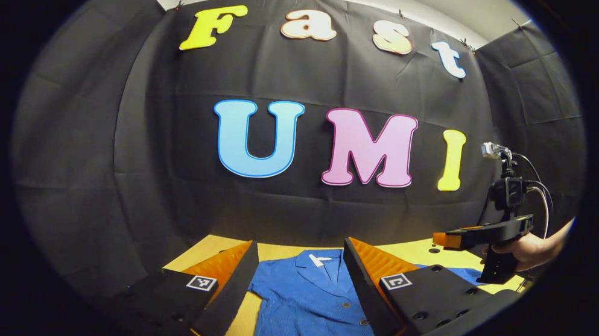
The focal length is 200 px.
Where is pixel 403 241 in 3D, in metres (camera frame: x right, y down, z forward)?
(0.483, 0.399, 0.749)

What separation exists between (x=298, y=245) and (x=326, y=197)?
28.2cm

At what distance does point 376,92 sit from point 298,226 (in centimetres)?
67.3

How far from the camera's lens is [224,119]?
653 millimetres

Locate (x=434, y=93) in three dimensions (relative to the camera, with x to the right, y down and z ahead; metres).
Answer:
(0.620, -0.381, 0.662)

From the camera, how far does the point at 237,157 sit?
67.1 cm

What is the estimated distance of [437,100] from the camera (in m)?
0.67

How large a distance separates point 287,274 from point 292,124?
1.947 ft

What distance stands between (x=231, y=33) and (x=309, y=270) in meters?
1.13

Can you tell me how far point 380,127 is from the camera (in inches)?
26.35

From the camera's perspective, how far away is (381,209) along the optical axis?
0.72 metres

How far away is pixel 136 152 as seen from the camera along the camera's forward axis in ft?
1.93

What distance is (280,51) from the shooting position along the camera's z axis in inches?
24.85

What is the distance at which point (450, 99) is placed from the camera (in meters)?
0.67

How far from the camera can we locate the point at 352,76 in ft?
2.12

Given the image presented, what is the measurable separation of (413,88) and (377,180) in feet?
1.58

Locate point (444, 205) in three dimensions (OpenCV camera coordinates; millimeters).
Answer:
(697, 213, 720)

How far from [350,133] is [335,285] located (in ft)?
1.95
